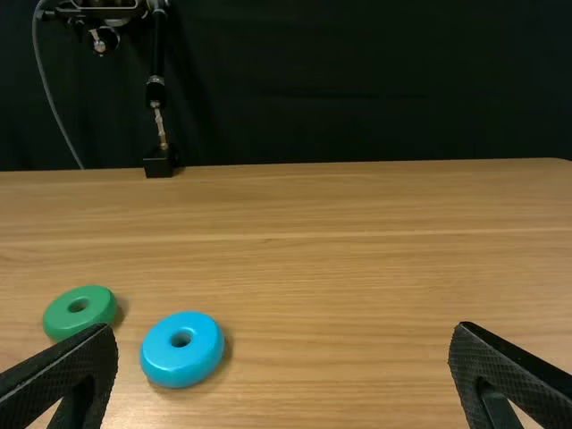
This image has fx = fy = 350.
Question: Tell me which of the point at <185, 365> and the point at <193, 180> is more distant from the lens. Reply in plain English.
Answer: The point at <193, 180> is further.

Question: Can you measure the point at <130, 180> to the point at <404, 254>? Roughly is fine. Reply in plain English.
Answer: Around 18 inches, point to point.

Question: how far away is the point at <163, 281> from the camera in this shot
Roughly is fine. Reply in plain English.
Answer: It's roughly 14 inches from the lens.

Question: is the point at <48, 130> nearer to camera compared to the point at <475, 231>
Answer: nope

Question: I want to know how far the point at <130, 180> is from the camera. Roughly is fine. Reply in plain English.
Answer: Close to 23 inches.

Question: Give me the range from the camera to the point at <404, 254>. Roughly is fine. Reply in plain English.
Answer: Somewhere near 15 inches.

